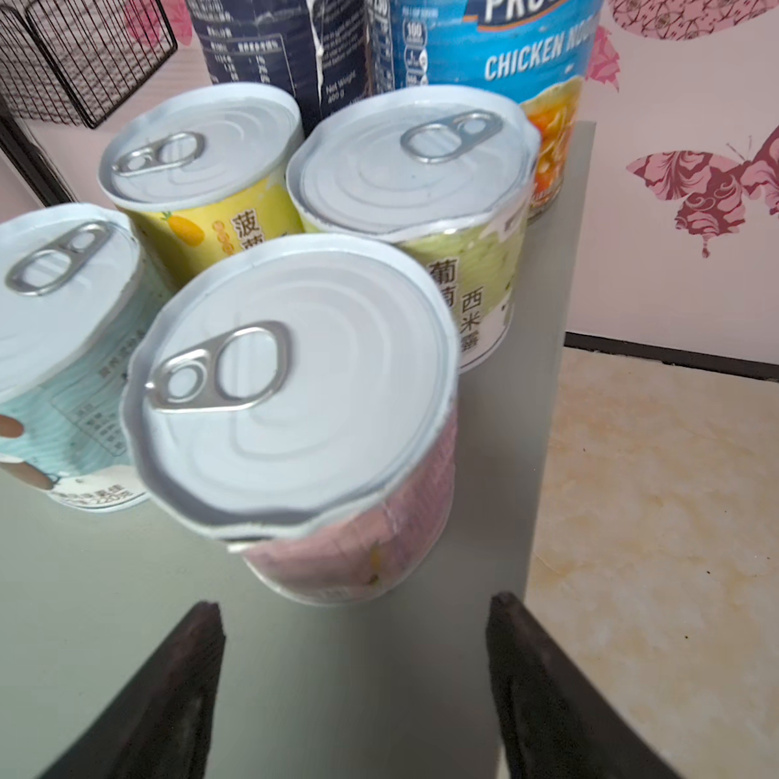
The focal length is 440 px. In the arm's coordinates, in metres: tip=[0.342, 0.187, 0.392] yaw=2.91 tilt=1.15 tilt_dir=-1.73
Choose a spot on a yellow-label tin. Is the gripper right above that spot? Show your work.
Yellow-label tin: pixel (190, 171)
Spot straight below the gripper: (363, 643)
Gap right in the picture ≈ -0.049 m
Gap up in the picture ≈ 0.125 m
Picture right, in the arm's axes = (cos(yaw), sin(yaw)) = (cos(2.91), sin(2.91)) = (-0.973, 0.230)
Picture up, in the arm's axes = (-sin(yaw), cos(yaw)) = (-0.230, -0.973)
Move = gap right × picture right + gap up × picture up = -0.049 × (-0.973, 0.230) + 0.125 × (-0.230, -0.973) = (0.019, -0.133) m
New position = tip + move = (0.342, 0.187) + (0.019, -0.133) = (0.361, 0.054) m
Length of the move = √(0.019² + (-0.133)²) = 0.134 m
Lined up (within 0.02 m)? 0.134 ≥ 0.02, so no
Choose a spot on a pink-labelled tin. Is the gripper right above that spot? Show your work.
Pink-labelled tin: pixel (289, 409)
Spot straight below the gripper: (363, 643)
Gap right in the picture ≈ -0.007 m
Gap up in the picture ≈ 0.030 m
Picture right, in the arm's axes = (cos(yaw), sin(yaw)) = (cos(2.91), sin(2.91)) = (-0.973, 0.230)
Picture up, in the arm's axes = (-sin(yaw), cos(yaw)) = (-0.230, -0.973)
Move = gap right × picture right + gap up × picture up = -0.007 × (-0.973, 0.230) + 0.030 × (-0.230, -0.973) = (0.000, -0.031) m
New position = tip + move = (0.342, 0.187) + (0.000, -0.031) = (0.342, 0.156) m
Length of the move = √(0.000² + (-0.031)²) = 0.031 m
Lined up (within 0.02 m)? 0.031 ≥ 0.02, so no
